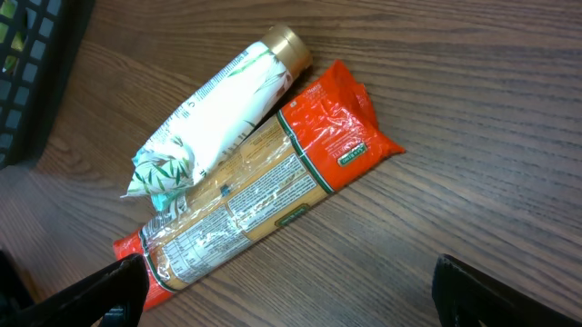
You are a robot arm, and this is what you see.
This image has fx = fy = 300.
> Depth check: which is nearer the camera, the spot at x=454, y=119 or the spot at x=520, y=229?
Of the spot at x=520, y=229 and the spot at x=454, y=119, the one nearer the lens is the spot at x=520, y=229.
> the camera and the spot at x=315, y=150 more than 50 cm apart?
no
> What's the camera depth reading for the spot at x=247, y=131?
The spot at x=247, y=131 is at a depth of 26.9 cm.
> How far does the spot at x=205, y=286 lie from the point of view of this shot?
The distance between the lens and the spot at x=205, y=286 is 29.1 cm.
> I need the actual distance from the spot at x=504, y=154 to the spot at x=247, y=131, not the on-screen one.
The 3D distance between the spot at x=504, y=154 and the spot at x=247, y=131 comes to 20.0 cm.
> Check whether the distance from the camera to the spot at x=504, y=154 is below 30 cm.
yes
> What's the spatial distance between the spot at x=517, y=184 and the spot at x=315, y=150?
The distance separating the spot at x=517, y=184 and the spot at x=315, y=150 is roughly 14.1 cm.
